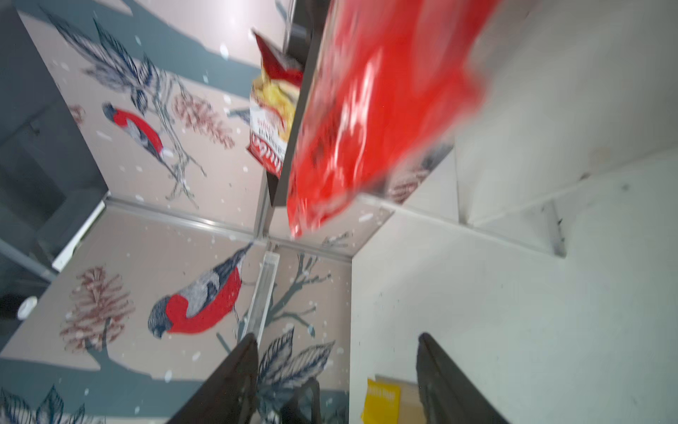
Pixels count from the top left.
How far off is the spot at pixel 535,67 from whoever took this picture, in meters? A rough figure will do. 0.23
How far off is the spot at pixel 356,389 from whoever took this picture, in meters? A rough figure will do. 0.73
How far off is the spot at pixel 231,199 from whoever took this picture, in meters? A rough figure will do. 0.84
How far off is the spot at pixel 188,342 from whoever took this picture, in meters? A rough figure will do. 0.74
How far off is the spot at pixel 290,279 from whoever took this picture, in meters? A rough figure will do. 0.96
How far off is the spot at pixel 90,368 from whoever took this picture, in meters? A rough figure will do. 0.64
